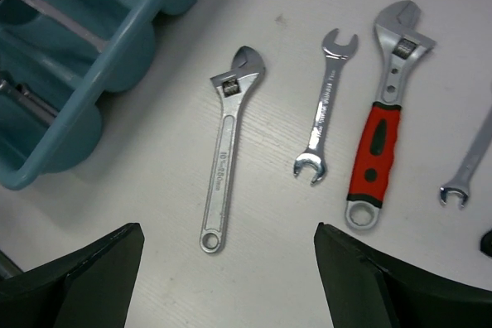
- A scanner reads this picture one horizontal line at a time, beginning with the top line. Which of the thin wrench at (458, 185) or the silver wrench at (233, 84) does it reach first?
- The silver wrench
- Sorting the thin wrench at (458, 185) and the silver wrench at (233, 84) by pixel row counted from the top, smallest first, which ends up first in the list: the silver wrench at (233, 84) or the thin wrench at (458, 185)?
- The silver wrench
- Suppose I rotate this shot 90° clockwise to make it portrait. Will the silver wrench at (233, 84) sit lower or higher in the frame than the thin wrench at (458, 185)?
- Higher
